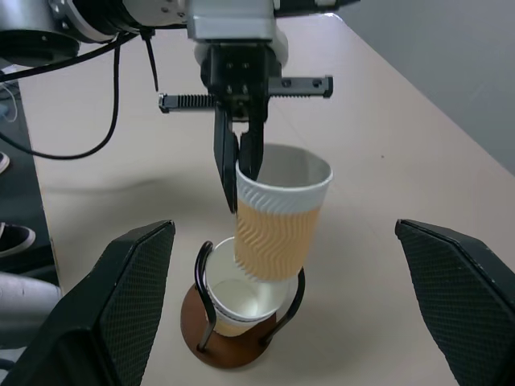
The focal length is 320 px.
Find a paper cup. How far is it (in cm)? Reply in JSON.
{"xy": [279, 204], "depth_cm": 18.8}
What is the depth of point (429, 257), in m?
0.086
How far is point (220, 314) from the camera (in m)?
0.263
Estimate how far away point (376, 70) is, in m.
0.744
